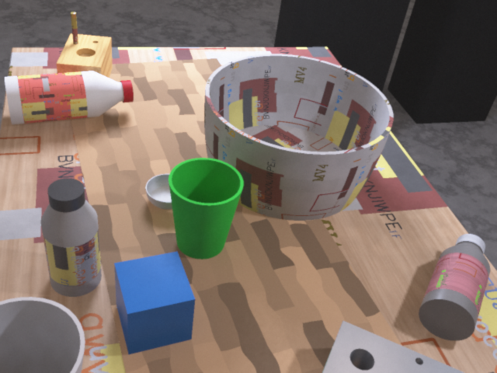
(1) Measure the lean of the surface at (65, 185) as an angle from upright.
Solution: around 90°
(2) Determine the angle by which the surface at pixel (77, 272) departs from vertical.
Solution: around 0°
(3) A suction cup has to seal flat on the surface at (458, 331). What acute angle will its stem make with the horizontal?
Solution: around 0°
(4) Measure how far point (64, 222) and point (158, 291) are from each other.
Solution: around 10.0 cm
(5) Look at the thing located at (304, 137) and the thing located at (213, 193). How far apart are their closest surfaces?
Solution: around 2.8 cm
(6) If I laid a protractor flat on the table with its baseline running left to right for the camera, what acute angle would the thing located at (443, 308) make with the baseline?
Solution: around 61°
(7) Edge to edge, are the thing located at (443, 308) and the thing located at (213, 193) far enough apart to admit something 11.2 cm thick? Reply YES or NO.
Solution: YES
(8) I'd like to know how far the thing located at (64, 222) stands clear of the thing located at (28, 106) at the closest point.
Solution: around 23.3 cm
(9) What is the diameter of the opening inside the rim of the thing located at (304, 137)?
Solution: around 21.3 cm
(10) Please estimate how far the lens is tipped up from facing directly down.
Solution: around 51°
